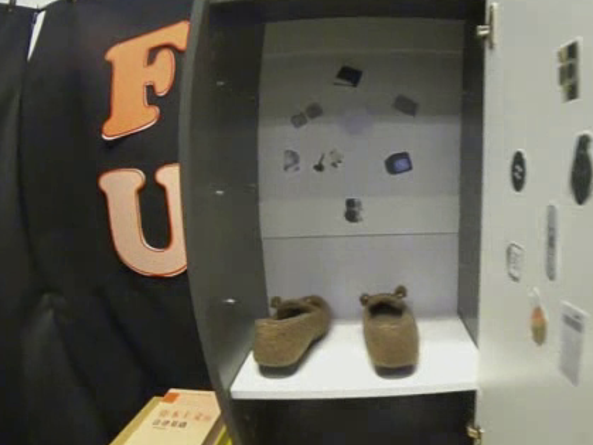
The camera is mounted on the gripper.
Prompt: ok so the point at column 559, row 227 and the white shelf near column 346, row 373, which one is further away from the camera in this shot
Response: white shelf near column 346, row 373

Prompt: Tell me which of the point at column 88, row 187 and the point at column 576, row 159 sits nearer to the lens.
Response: point at column 576, row 159

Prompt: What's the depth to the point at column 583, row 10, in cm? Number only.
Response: 22.8

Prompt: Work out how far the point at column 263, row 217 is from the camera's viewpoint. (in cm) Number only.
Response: 82.0

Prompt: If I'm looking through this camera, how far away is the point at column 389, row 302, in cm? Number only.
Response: 65.3

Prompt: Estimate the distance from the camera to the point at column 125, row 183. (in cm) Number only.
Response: 103.3

